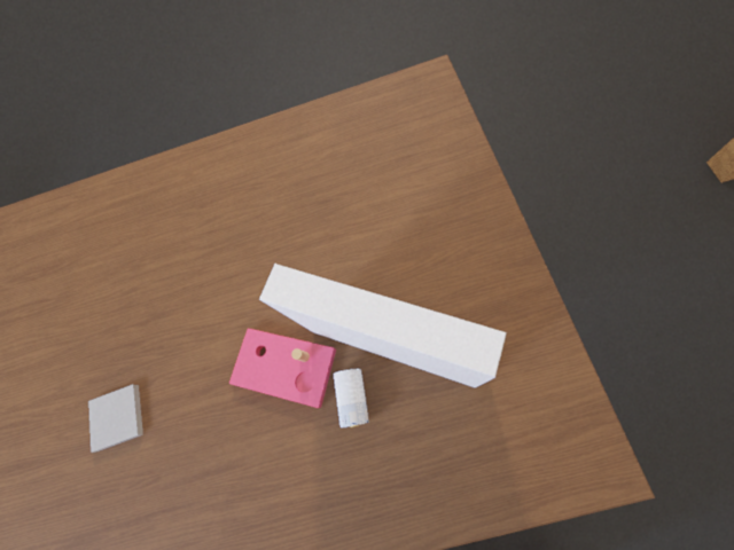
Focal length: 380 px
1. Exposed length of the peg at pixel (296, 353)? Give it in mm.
30
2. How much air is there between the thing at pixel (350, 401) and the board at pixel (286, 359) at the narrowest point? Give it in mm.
11
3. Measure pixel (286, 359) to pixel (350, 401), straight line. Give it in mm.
105
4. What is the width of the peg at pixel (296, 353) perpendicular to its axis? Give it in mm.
12
